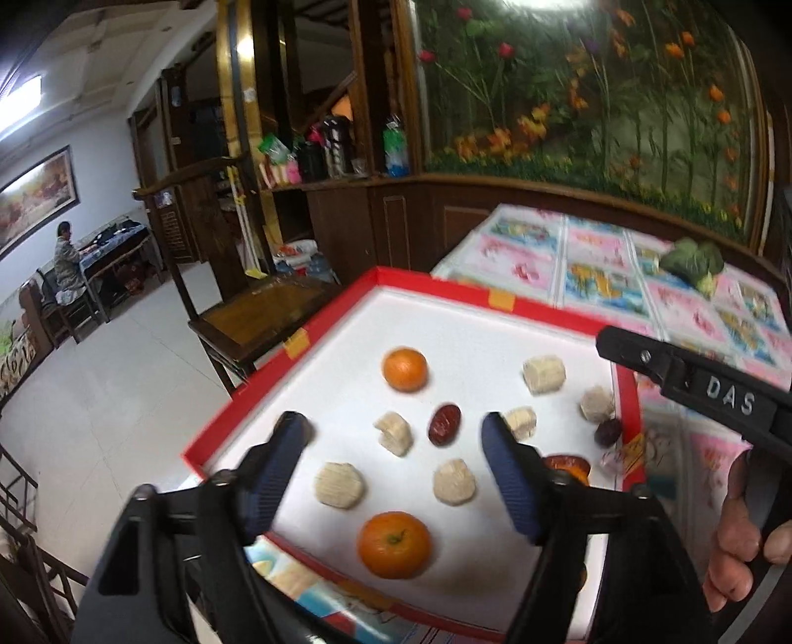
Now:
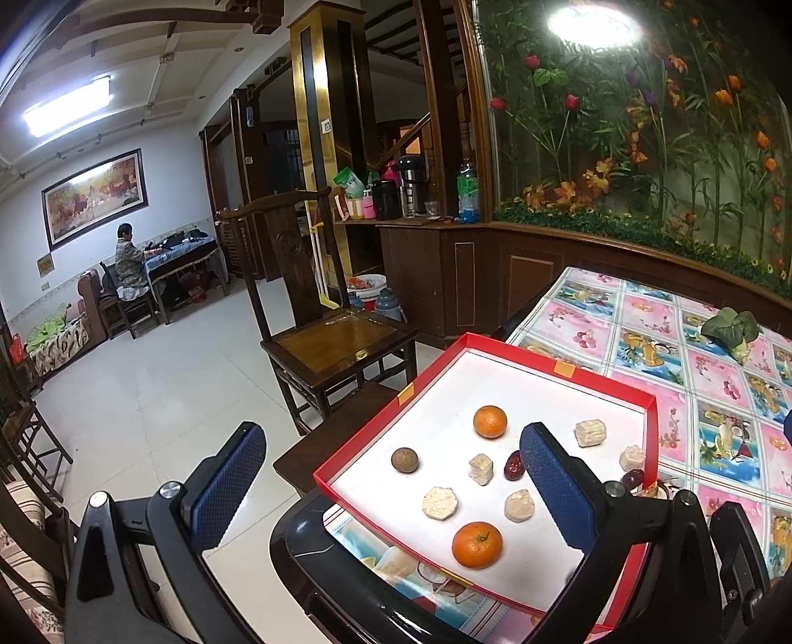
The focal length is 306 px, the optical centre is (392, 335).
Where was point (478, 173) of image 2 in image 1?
[406, 126]
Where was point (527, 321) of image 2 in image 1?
[456, 255]
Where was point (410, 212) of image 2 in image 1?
[337, 172]
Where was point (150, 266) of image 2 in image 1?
[84, 265]
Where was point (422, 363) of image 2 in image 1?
hidden
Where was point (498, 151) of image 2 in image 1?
[427, 103]
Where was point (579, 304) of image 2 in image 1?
[516, 238]
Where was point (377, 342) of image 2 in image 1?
[303, 305]
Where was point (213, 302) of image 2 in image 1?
[150, 292]
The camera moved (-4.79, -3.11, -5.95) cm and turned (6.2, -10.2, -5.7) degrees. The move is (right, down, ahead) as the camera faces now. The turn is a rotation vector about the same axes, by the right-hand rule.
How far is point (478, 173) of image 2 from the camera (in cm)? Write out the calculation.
Same point in image 1: (406, 126)
Lens distortion: too large to triangulate
Depth ≈ 130.6 cm
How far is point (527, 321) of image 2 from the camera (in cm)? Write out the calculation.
Same point in image 1: (456, 255)
Lens distortion: too large to triangulate
Depth ≈ 44.9 cm
